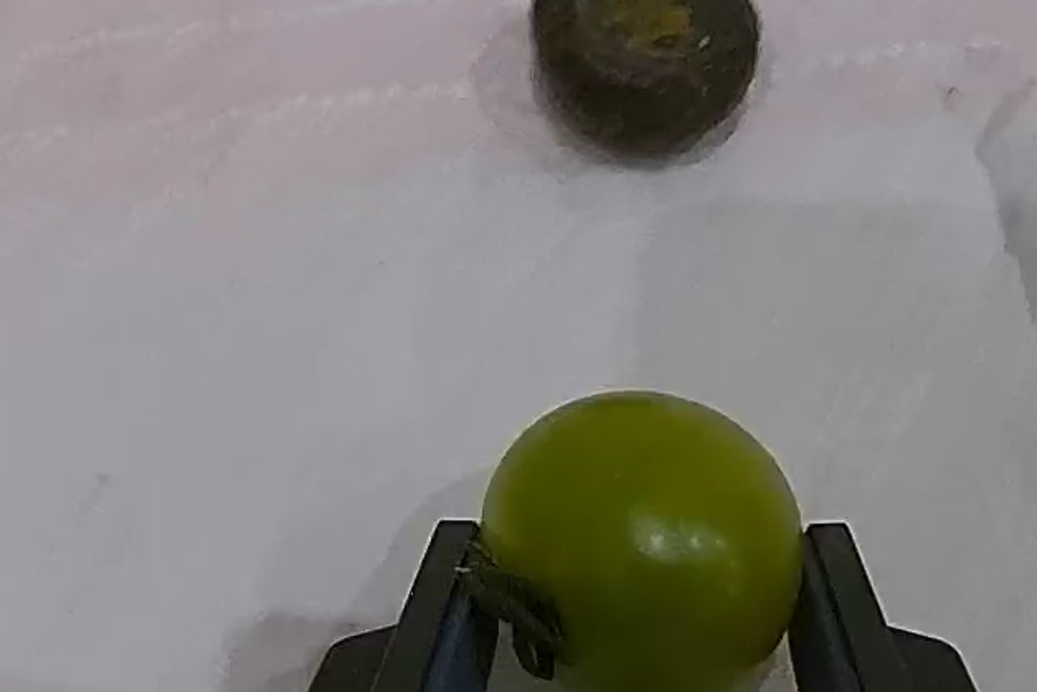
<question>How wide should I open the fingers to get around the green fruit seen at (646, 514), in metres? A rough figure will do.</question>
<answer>0.03 m.</answer>
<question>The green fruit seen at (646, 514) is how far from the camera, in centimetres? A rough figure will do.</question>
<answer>10 cm.</answer>
